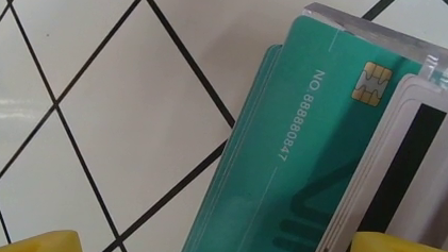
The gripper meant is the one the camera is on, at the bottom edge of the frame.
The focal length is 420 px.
| the teal credit card at column 297, row 191 distance from lens (centimetres) | 11.5 |
| the teal credit card at column 297, row 191 lateral side relative to the gripper | right |
